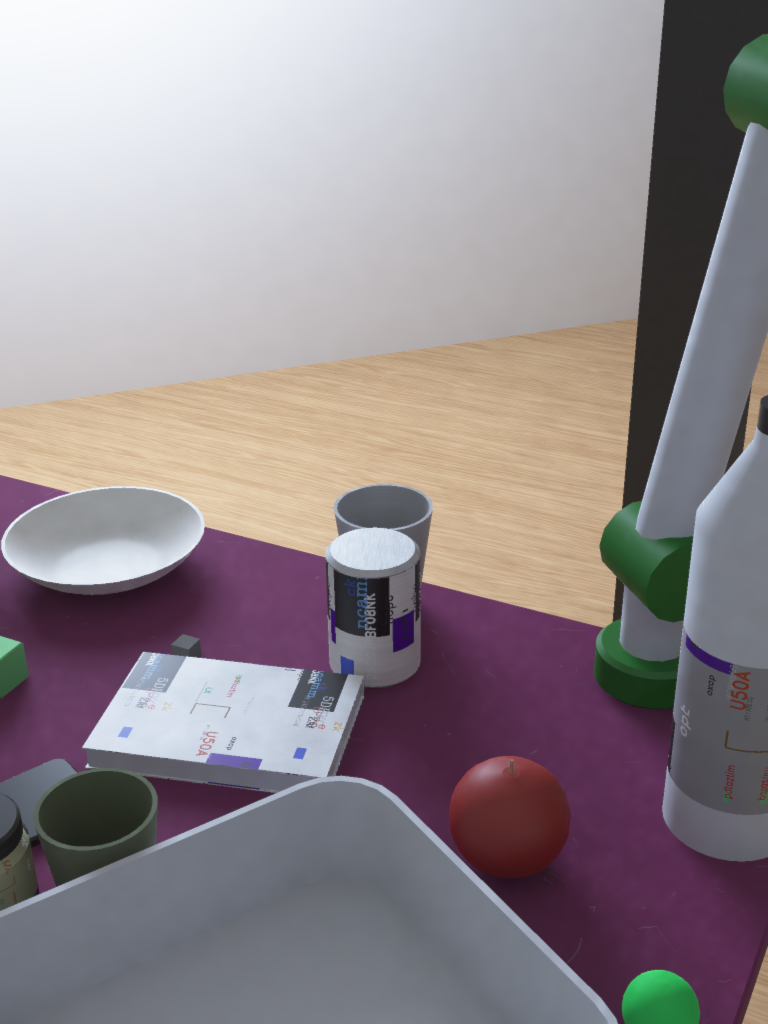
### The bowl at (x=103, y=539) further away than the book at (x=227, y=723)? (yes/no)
Yes

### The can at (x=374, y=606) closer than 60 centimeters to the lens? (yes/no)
No

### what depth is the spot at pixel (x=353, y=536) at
The camera is 104 centimeters from the spot at pixel (x=353, y=536).

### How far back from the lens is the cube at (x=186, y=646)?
Around 107 centimeters.

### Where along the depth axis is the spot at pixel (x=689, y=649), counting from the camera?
Approximately 83 centimeters.

